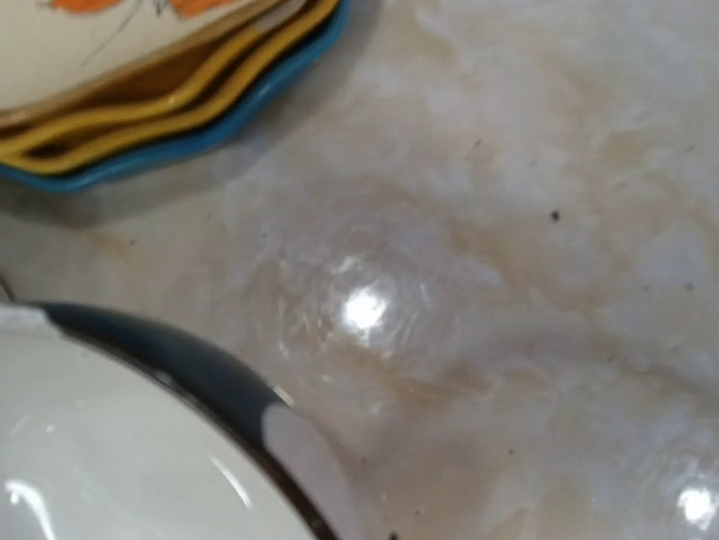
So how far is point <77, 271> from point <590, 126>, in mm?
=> I get 184 mm.
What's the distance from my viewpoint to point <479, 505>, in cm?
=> Maybe 16.5 cm.
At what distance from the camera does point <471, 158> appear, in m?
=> Point <471, 158> sits about 0.190 m away.
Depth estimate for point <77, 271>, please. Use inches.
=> 7.4 in or so.
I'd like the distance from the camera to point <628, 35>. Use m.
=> Roughly 0.198 m from the viewpoint.
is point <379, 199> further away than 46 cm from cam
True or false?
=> false
